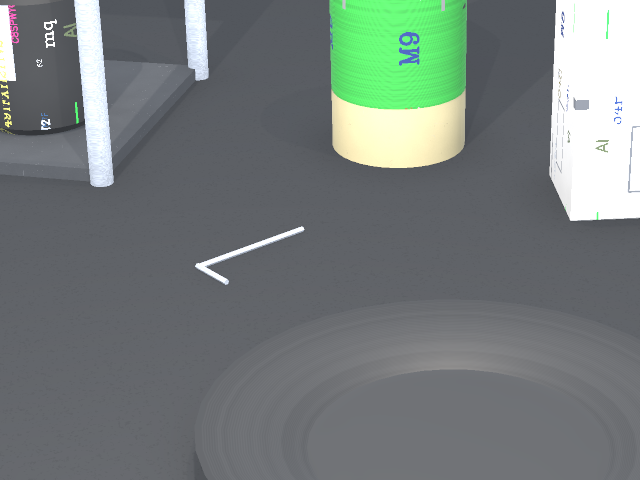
1. What is the distance between the spot at pixel 334,33 and the hex key @ 241,251, measured point to point, in millimetres? Return JSON.
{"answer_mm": 181}
2. So how far is the spot at pixel 454,202 from the spot at pixel 426,421, in millimetres? Return JSON.
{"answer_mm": 262}
3. Distance from the spot at pixel 546,106 to the spot at pixel 153,12, in millimetres? Return JSON.
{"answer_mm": 380}
4. From where the camera stands, is the spot at pixel 153,12 or the spot at pixel 333,296 closer? Return JSON.
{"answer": "spot at pixel 333,296"}
5. Which one is deeper in the image, the hex key @ 241,251 or the spot at pixel 166,382? Return JSON.
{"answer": "hex key @ 241,251"}
6. the depth at the spot at pixel 426,421, in millimetres? Return JSON.
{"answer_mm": 781}
7. The spot at pixel 454,202 — depth, in millimetres? Return JSON.
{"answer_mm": 1018}
8. what is distance of the spot at pixel 546,106 to the camera
Report lengths in millimetres. Return JSON.
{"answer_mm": 1163}
